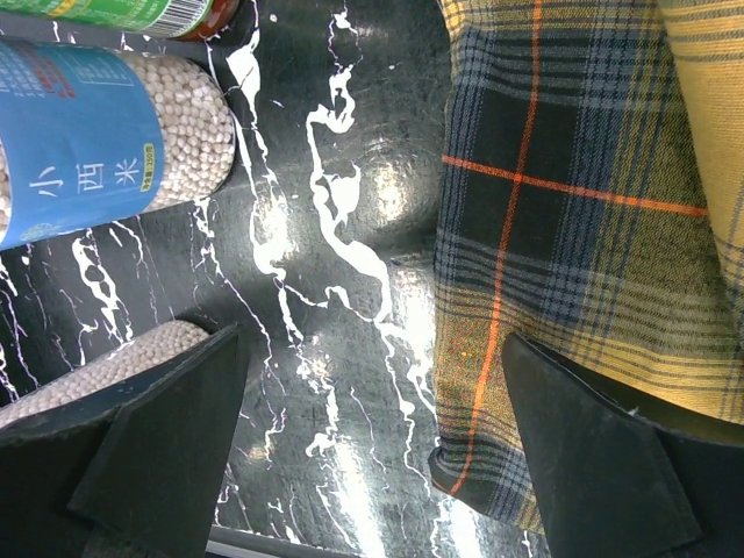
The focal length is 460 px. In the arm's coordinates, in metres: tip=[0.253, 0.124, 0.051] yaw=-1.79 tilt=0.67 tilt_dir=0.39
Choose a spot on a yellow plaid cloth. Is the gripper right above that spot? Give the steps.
Yellow plaid cloth: pixel (589, 235)
Going straight down, the gripper lands at: (413, 301)
Gap right in the picture ≈ 0.060 m
Gap up in the picture ≈ 0.038 m
Picture right, in the arm's axes = (cos(yaw), sin(yaw)) = (cos(-1.79), sin(-1.79)) = (-0.217, -0.976)
Picture up, in the arm's axes = (-sin(yaw), cos(yaw)) = (0.976, -0.217)
Move = gap right · picture right + gap up · picture up = 0.060 · (-0.217, -0.976) + 0.038 · (0.976, -0.217) = (0.024, -0.067) m
Target = tip + move = (0.253, 0.124) + (0.024, -0.067) = (0.277, 0.057) m
Length of the move = √(0.024² + (-0.067)²) = 0.071 m
Lined up (within 0.02 m)? 0.071 ≥ 0.02, so no
